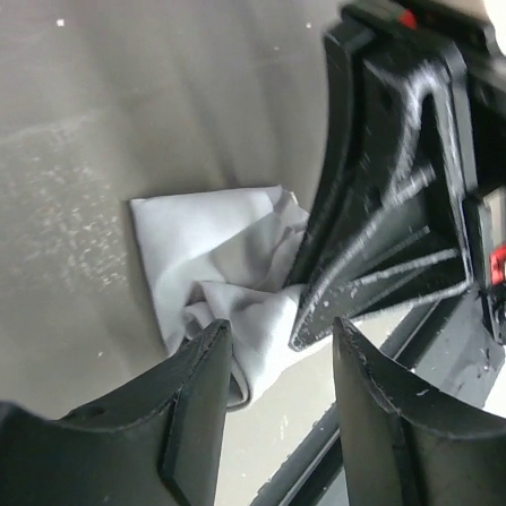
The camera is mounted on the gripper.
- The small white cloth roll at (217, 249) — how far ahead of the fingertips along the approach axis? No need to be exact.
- 2 inches
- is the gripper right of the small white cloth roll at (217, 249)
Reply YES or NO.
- YES
